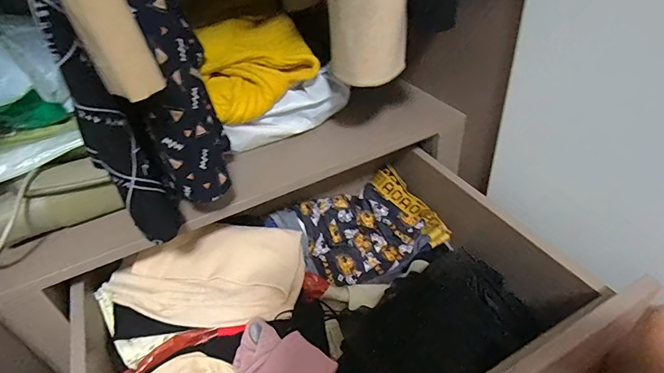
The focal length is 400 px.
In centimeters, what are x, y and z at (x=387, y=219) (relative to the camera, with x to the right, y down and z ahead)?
(10.0, 6.0, 71.9)

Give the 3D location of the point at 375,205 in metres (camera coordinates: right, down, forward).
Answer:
(0.082, 0.035, 0.739)

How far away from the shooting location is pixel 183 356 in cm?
49.2

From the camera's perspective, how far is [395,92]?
26.97 inches

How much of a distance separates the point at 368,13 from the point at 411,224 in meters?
0.374

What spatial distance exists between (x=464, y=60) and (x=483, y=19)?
72 mm

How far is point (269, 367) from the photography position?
0.444 metres

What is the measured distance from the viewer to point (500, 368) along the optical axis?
39.8cm

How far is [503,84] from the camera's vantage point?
0.570 meters

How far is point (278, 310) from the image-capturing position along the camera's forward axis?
0.555m

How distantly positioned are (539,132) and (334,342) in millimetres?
405

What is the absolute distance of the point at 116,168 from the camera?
15.66 inches

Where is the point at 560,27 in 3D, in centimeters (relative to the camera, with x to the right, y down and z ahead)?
(26.5, -18.4, 45.9)

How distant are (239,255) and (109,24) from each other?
0.391 meters

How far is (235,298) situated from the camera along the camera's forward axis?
0.555 metres

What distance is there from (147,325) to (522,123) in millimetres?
600

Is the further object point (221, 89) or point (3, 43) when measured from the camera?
point (221, 89)

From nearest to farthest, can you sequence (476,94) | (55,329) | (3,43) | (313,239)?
1. (3,43)
2. (55,329)
3. (476,94)
4. (313,239)

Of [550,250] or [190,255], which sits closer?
[550,250]

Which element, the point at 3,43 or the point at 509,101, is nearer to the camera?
the point at 3,43

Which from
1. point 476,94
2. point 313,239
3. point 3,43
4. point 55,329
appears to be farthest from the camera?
point 313,239

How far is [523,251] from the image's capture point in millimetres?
549

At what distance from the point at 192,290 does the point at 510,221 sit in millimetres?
467
